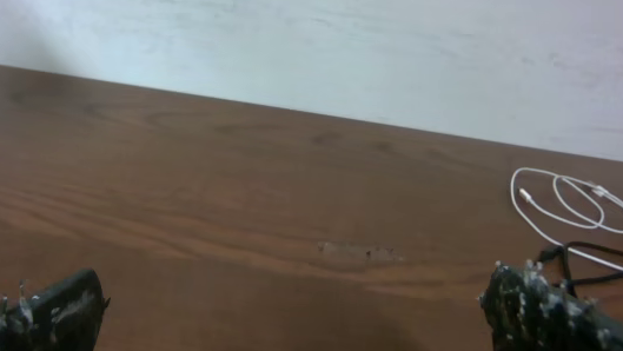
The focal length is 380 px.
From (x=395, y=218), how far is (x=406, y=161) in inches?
5.28

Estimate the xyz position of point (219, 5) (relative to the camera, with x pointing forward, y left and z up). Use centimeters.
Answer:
(54.2, 13.4, 24.7)

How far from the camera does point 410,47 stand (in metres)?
0.56

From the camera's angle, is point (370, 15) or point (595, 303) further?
point (370, 15)

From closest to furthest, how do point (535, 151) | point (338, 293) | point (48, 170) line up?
point (338, 293), point (48, 170), point (535, 151)

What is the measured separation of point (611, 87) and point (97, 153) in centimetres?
70.5

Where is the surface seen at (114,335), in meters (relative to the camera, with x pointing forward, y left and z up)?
(0.252, 0.134, -0.109)

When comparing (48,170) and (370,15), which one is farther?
(370,15)

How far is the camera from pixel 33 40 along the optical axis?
58.3cm

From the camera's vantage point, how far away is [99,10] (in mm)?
553

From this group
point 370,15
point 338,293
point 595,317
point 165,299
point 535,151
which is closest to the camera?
point 595,317

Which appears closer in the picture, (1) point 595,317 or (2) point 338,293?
(1) point 595,317

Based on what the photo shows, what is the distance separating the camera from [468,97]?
0.59m

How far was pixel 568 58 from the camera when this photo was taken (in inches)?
21.87

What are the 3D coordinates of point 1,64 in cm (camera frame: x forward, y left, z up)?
(60.8, 52.7, 19.0)

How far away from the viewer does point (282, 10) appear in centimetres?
54.2

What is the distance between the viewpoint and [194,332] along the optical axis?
0.865 ft

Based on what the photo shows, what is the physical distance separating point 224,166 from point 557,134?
51.7 centimetres

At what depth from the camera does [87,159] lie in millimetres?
417

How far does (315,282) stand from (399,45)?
387 mm

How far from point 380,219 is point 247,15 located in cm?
35.4

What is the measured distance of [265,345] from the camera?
0.27m

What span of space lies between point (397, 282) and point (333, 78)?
353 millimetres
